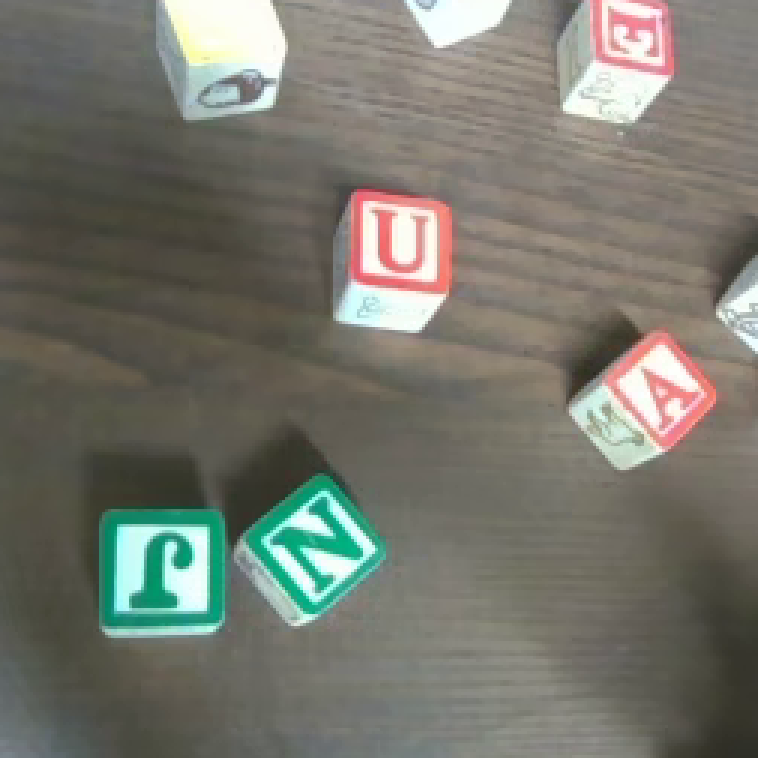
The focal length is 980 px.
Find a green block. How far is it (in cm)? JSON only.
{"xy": [160, 546], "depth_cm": 24.9}
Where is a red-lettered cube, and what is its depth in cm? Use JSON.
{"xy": [393, 247], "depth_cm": 28.7}
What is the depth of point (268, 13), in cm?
28.7
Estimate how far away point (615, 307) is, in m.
0.343
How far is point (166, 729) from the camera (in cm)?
26.9
